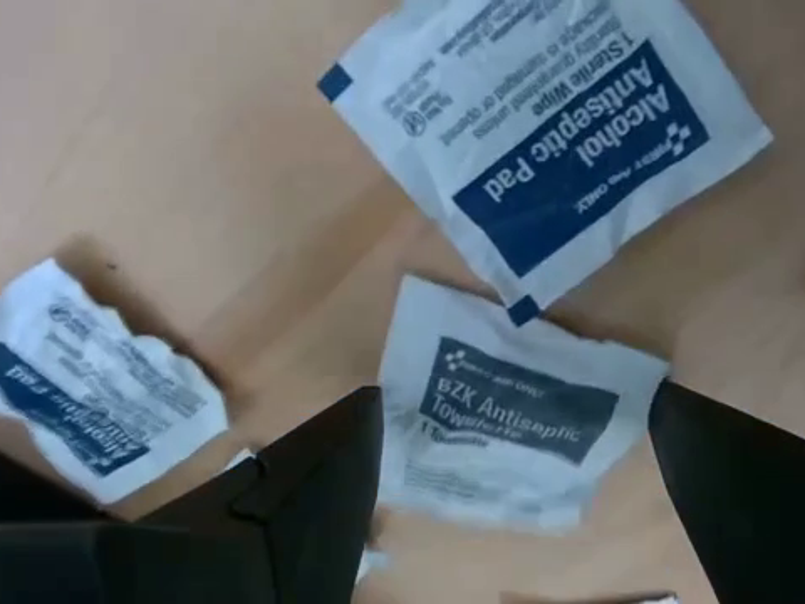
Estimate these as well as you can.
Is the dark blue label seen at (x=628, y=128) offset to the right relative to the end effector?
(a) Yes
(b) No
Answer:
(a)
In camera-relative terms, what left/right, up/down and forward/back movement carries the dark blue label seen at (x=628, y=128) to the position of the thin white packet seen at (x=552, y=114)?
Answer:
1.1 cm to the left / 0.2 cm up / 0.0 cm back
